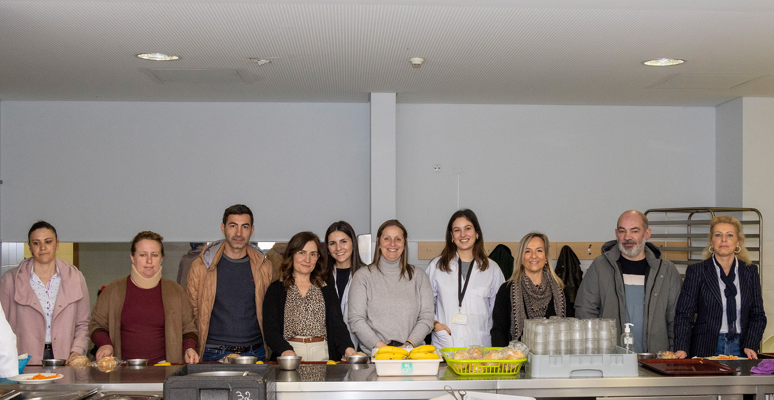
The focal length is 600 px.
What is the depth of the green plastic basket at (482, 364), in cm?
247.5
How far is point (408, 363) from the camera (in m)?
2.461
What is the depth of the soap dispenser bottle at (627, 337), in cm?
261.7
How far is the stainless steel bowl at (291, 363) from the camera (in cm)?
258.2
